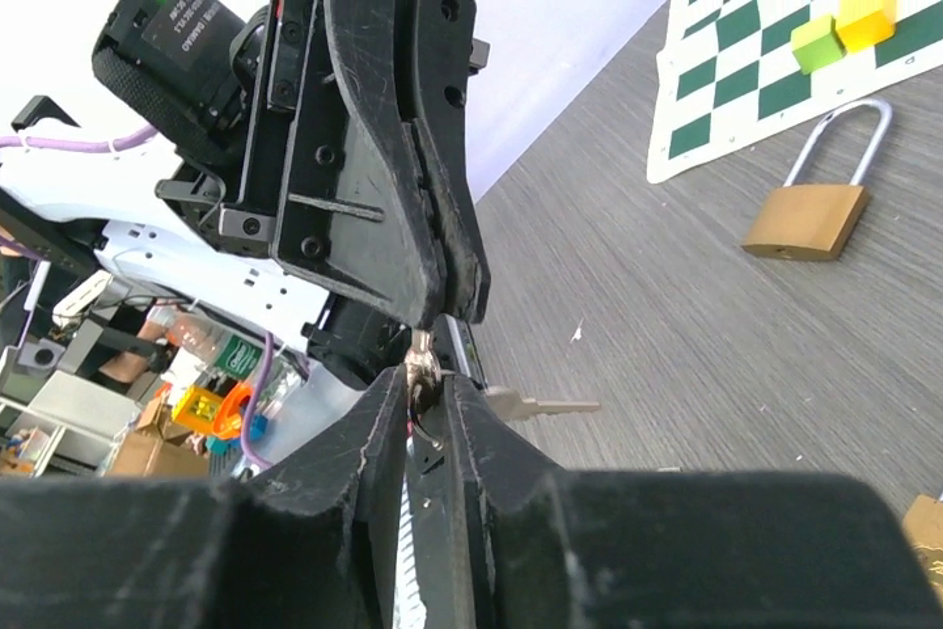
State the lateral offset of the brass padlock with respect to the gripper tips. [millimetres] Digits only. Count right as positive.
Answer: 230
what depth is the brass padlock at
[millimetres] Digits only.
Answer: 337
